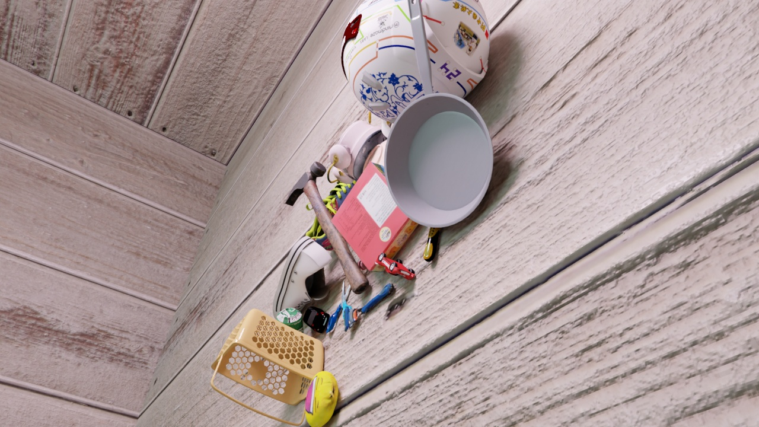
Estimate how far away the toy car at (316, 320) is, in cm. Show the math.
Endpoints: (303, 314), (328, 324)
True size ≈ 5.4 cm
Size in pixels = √((328 - 303)² + (324 - 314)²) = 27 px
Focal length ≈ 540 px
Distance from the camera = focal length · true size / size in pixels = 540 · 5.4 / 27 = 108.0 cm
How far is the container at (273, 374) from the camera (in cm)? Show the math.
Endpoints: (211, 365), (304, 413)
True size ≈ 19.2 cm
Size in pixels = √((304 - 211)² + (413 - 365)²) = 105 px
Distance from the camera = focal length · true size / size in pixels = 540 · 19.2 / 105 = 98.7 cm
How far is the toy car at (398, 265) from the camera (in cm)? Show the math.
Endpoints: (377, 258), (415, 276)
True size ≈ 7.1 cm
Size in pixels = √((415 - 377)² + (276 - 258)²) = 42 px
Distance from the camera = focal length · true size / size in pixels = 540 · 7.1 / 42 = 91.3 cm
